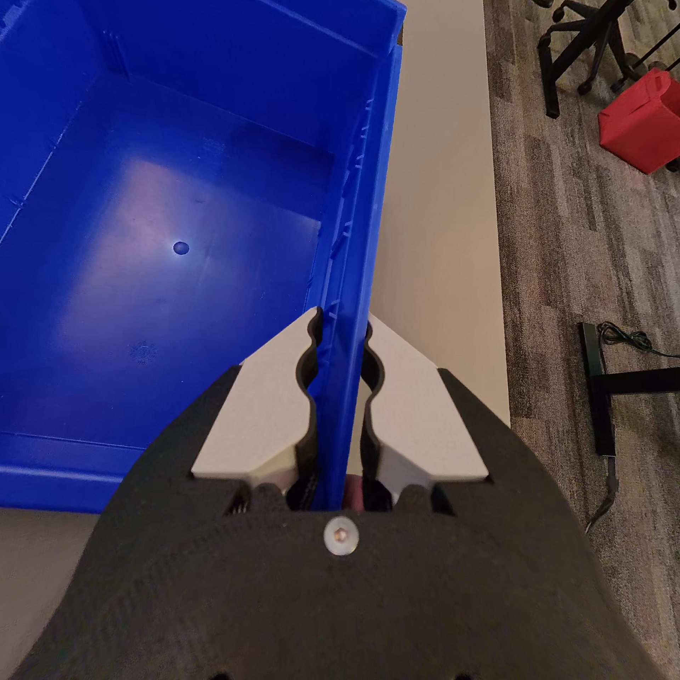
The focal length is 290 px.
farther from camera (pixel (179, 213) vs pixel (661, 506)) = pixel (661, 506)
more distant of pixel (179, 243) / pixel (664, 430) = pixel (664, 430)
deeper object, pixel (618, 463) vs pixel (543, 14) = pixel (543, 14)
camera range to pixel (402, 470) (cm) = 7
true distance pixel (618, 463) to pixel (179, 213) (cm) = 170
